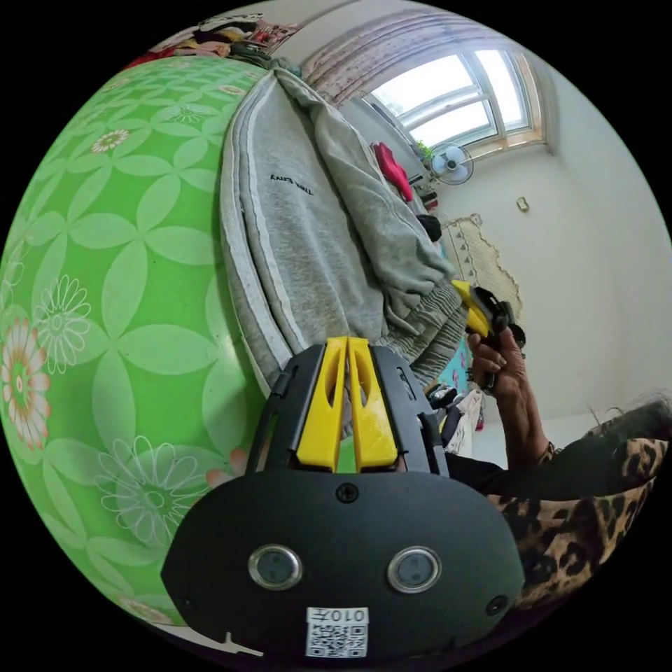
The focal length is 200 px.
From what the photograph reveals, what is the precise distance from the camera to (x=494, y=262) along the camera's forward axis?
216.2 cm

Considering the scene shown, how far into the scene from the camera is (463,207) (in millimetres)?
2294

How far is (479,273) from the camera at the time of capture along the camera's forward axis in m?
2.330

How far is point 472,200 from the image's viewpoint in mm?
2161

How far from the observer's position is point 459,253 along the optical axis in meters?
2.451

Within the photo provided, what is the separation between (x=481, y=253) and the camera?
2.247 m

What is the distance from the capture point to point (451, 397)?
111.1 centimetres

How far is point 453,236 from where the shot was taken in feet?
8.020

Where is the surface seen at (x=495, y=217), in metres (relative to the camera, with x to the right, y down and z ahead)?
(2.367, -1.933, 2.016)

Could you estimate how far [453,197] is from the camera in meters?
2.348

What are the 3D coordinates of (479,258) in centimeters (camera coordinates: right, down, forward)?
(205.7, -126.5, 228.9)

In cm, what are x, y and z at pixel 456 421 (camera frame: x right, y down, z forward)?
(57.4, 37.3, 81.9)
